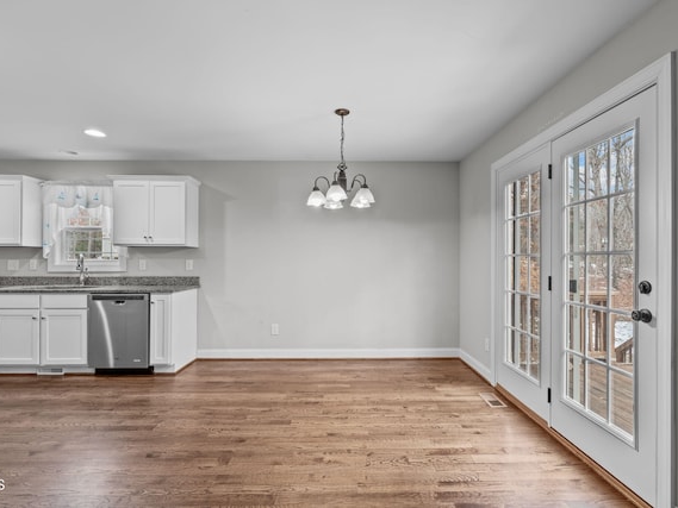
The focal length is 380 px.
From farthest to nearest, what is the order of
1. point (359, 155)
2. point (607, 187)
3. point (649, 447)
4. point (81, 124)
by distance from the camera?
point (359, 155) > point (81, 124) > point (607, 187) > point (649, 447)

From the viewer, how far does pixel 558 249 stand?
2.52m

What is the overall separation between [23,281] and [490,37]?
5433 mm

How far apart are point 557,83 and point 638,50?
0.70 meters

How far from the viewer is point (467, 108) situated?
2.99m

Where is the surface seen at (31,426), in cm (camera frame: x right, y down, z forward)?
(-218, 123, 277)

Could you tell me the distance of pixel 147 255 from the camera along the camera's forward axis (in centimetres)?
462

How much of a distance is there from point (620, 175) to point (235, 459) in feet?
8.77

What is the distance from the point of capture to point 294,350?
15.1 ft

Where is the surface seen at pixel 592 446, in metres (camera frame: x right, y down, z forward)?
(1.46, 1.11, 2.17)

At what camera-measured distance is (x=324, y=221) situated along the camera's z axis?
4.63 metres

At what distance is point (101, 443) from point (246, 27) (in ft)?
8.77

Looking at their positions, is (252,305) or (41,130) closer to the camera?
(41,130)

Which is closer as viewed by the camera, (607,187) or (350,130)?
(607,187)

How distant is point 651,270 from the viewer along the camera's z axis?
1752mm

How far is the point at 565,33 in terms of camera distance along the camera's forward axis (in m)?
1.98

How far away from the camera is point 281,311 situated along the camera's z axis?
4.63 meters

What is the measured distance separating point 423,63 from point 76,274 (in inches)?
178

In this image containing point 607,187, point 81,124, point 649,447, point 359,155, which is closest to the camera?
point 649,447

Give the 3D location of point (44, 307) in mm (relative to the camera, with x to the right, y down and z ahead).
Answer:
(-2999, 546, 3968)

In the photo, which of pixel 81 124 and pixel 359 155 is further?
pixel 359 155

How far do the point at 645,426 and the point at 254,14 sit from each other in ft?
8.97

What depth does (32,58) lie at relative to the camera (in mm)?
2331
